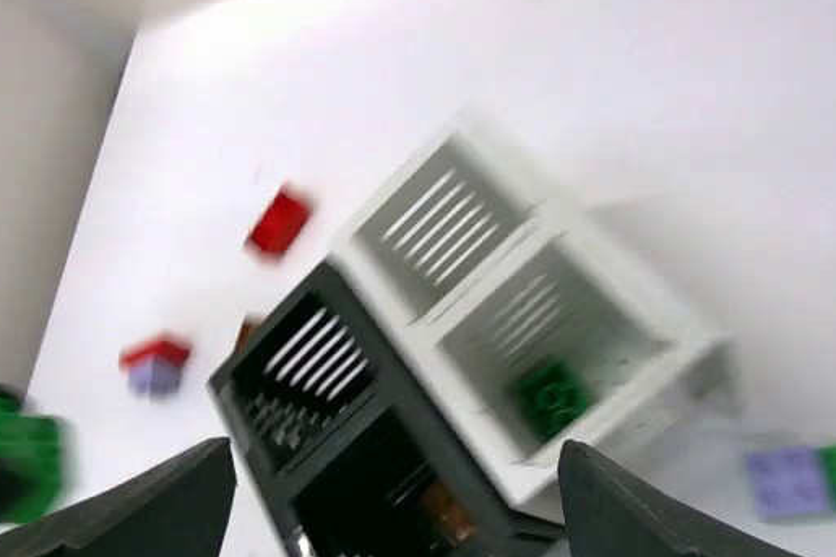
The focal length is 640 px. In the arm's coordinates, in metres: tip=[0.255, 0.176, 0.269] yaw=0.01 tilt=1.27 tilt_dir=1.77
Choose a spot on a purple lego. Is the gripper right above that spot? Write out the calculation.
Purple lego: pixel (791, 486)
Where the gripper would land: (648, 543)
Error right in the image ~ 0.075 m
Error up in the image ~ 0.020 m
Image right, in the arm's axes = (cos(yaw), sin(yaw)) = (cos(0.01), sin(0.01)) = (1.000, 0.010)
Image up, in the arm's axes = (-sin(yaw), cos(yaw)) = (-0.010, 1.000)
Move = error right * image right + error up * image up = 0.075 * (1.000, 0.010) + 0.020 * (-0.010, 1.000) = (0.075, 0.021) m
Target = tip + move = (0.255, 0.176) + (0.075, 0.021) = (0.330, 0.197) m
Length of the move = sqrt(0.075**2 + 0.021**2) = 0.078 m
Lined up (within 0.02 m)? 0.078 >= 0.02, so no
